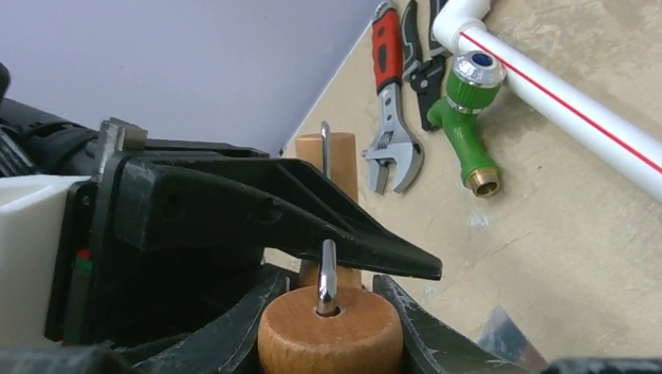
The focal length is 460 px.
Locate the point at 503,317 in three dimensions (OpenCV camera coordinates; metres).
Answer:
(0.114, 0.086, 0.297)

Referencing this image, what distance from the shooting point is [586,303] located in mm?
260

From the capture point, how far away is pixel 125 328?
14.2 cm

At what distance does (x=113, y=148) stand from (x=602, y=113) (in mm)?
258

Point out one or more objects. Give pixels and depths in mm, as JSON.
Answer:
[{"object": "wrench", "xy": [393, 106], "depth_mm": 456}, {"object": "green nozzle", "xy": [467, 126], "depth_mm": 353}, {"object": "wooden roller", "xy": [330, 370], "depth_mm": 83}]

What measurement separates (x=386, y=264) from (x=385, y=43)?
378 mm

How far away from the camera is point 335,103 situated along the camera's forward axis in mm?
579

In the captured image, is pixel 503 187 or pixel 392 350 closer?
pixel 392 350

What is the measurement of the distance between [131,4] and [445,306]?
48.9 centimetres

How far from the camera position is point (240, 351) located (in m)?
0.08

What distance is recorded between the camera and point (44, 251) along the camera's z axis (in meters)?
0.12

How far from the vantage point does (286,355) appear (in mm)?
85

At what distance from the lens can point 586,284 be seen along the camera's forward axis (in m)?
0.26

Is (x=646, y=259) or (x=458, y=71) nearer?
(x=646, y=259)

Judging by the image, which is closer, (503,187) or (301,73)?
(503,187)

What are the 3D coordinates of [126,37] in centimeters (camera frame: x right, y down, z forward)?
(-24.9, -18.2, 56.9)

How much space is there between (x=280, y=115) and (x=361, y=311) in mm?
611

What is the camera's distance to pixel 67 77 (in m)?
0.58
